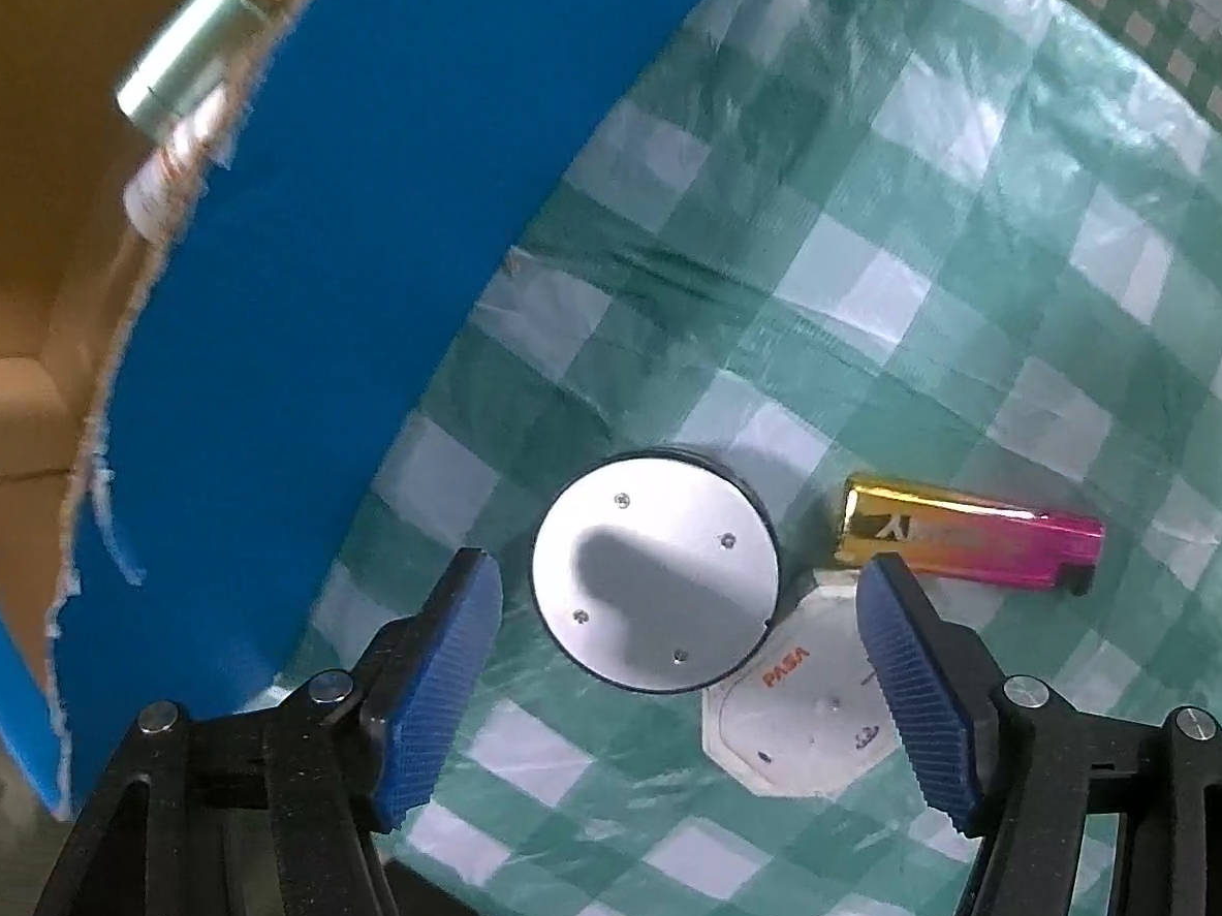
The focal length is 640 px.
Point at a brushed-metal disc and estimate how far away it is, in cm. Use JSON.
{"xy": [655, 572], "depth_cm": 14.2}
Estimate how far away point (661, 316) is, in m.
0.169
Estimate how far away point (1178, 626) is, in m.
0.154
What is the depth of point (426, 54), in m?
0.087
